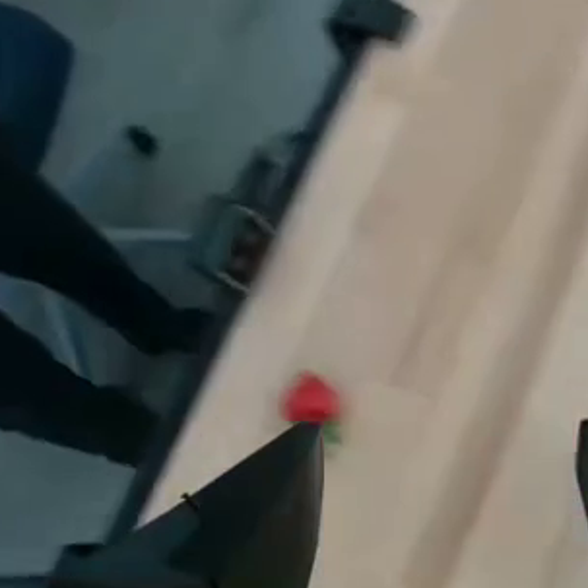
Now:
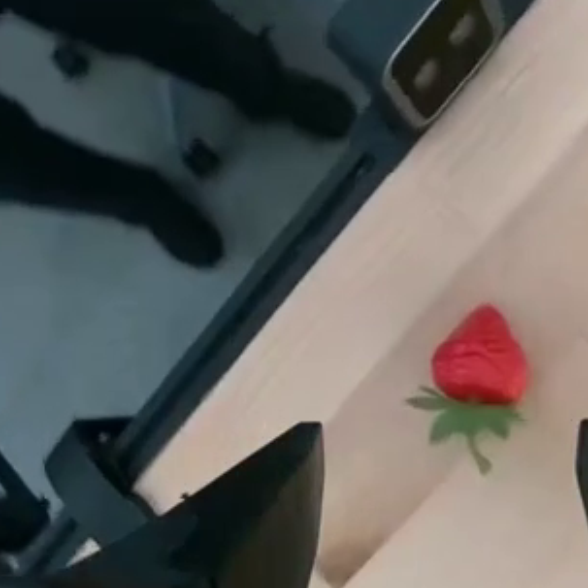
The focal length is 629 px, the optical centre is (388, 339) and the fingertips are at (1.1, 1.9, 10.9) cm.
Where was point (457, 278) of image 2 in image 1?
[289, 362]
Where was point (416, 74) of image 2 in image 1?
[233, 264]
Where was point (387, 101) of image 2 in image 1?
[223, 283]
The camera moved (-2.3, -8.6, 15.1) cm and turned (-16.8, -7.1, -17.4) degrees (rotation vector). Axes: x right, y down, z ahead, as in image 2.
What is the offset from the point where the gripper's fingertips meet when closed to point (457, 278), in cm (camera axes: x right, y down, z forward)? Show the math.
Same point in image 1: (289, 362)
Lens distortion: small
With the camera's turn undone = (289, 362) rotated by (16.8, 7.1, 17.4) degrees = (391, 157)
Shift in y = 157 − 278 = -121 px
Pixels from centre = 157 − 339 = -182 px
Depth = (focal length × move down − pixels from centre × move ahead) / shift = (629 × (-8.6) − (-182) × 15.1) / (-121) = (-5409.4 − (-2748.2)) / (-121) = -2661.2 / (-121) = 22.0 cm
Right of the camera = (x − centre x) × depth / focal length = (457 − 388) × 22.0 / 629 = 2.4 cm
Down from the camera = (y − centre y) × depth / focal length = (278 − 339) × 22.0 / 629 = -2.1 cm
Offset = (right, down, depth) − fingertips = (2.4, -2.1, 22.0) − (1.1, 1.9, 10.9) = (1.3, -4.0, 11.1) cm
Between the fingers? no
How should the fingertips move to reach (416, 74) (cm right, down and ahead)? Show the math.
Same point in image 1: (233, 264)
Lens distortion: small
With the camera's turn undone = (233, 264) rotated by (16.8, 7.1, 17.4) degrees = (363, 35)
Shift in x = 363 − 416 = -53 px
Pixels from centre = 363 − 388 = -25 px
Depth = (focal length × move right − pixels from centre × move ahead) / shift = (629 × (-2.3) − (-25) × 15.1) / (-53) = (-1446.7 − (-377.5)) / (-53) = -1069.2 / (-53) = 20.2 cm
Right of the camera = (x − centre x) × depth / focal length = (416 − 388) × 20.2 / 629 = 0.9 cm
Down from the camera = (y − centre y) × depth / focal length = (74 − 339) × 20.2 / 629 = -8.5 cm
Offset = (right, down, depth) − fingertips = (0.9, -8.5, 20.2) − (1.1, 1.9, 10.9) = (-0.2, -10.4, 9.3) cm
Between the fingers? no
